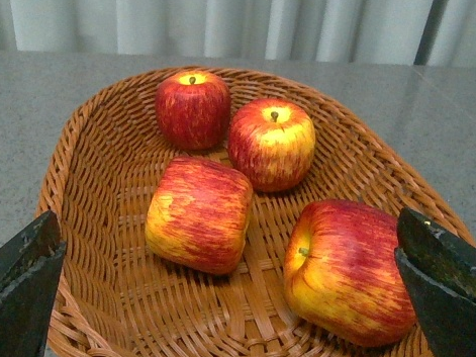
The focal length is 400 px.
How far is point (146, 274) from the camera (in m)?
0.26
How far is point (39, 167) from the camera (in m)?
0.38
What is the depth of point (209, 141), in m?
0.36
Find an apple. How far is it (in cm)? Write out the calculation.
Pixel: (199, 213)
Edge pixels: (184, 265), (218, 162)
Apparent size = sqrt((218 - 184)**2 + (265 - 162)**2) = 108 px
Physical size ~ 6.5 cm
Distance from the camera = focal length * physical size / apparent size = 400 * 6.5 / 108 = 24.1 cm
